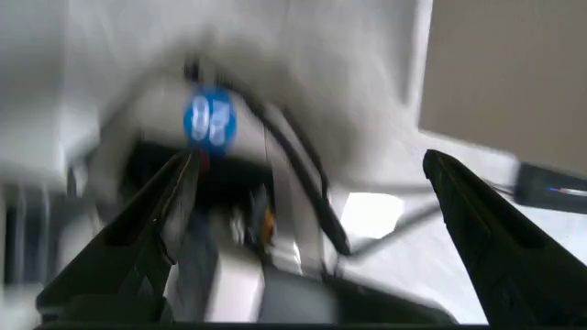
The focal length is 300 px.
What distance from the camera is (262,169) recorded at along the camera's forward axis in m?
0.54

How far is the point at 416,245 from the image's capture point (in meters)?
0.79

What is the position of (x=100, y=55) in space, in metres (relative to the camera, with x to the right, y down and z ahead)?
(-0.522, -0.293, 0.810)

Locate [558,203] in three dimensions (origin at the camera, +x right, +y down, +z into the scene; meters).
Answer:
(0.609, 0.092, 0.683)

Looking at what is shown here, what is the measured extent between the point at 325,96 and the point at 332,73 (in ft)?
0.19

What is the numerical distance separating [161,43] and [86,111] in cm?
30.0

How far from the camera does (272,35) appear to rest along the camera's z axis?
0.74 m

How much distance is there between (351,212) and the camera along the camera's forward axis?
0.80 m

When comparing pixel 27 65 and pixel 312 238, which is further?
pixel 27 65

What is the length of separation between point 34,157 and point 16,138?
0.08 metres

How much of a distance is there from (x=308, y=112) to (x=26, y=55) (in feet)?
2.30

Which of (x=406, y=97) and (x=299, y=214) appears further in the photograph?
(x=406, y=97)

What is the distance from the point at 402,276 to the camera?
0.82 m

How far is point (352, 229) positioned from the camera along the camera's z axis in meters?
0.81

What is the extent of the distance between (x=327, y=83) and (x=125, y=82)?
549mm

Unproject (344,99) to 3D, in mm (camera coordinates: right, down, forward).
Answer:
(130, -160, 752)

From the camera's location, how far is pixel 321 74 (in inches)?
29.41

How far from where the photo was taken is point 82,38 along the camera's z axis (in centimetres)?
80.9

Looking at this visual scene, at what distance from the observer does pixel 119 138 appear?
0.57 meters

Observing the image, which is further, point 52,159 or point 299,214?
point 52,159

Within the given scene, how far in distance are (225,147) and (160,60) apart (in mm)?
421
